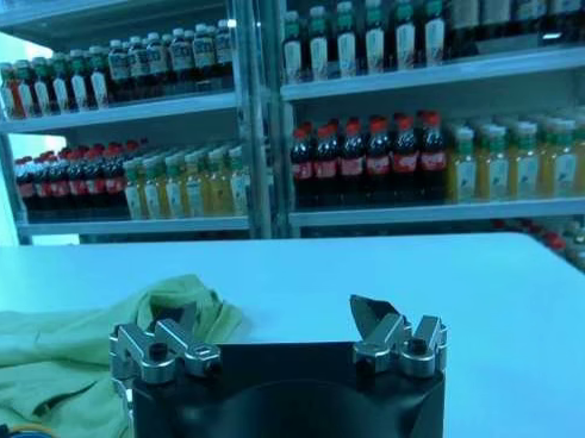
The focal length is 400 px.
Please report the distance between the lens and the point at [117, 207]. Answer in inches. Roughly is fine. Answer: 34 inches
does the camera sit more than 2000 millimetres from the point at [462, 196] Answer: no
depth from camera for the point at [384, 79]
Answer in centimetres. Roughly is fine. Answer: 74 centimetres
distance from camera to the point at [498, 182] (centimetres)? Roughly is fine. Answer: 78 centimetres
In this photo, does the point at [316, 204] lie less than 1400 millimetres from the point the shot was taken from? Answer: yes
